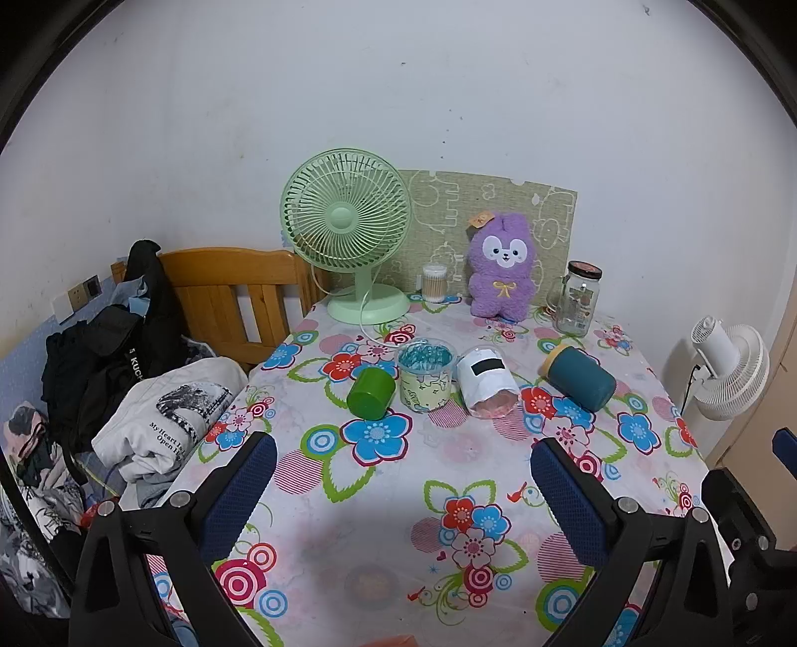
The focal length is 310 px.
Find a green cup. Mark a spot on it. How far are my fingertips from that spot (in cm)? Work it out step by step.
Where the fingertips would meet: at (401, 427), depth ≈ 13.1 cm
Green cup: at (371, 393), depth ≈ 35.5 cm
Forward = object depth - fingertip depth = 35.5 - 13.1 = 22.4 cm
Right of the fingertips ≈ -3.4 cm
Down from the fingertips ≈ 1.9 cm
Distance = √(forward² + right² + down²) = √(22.4² + (-3.4)² + 1.9²) = 22.7 cm
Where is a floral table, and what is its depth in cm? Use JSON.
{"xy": [399, 498], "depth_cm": 28.4}
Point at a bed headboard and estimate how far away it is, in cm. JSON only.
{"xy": [224, 294], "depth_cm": 76.8}
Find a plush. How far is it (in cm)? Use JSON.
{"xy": [503, 267], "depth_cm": 56.0}
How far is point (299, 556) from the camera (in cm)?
22.3
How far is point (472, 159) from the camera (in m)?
0.539
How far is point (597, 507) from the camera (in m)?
0.063
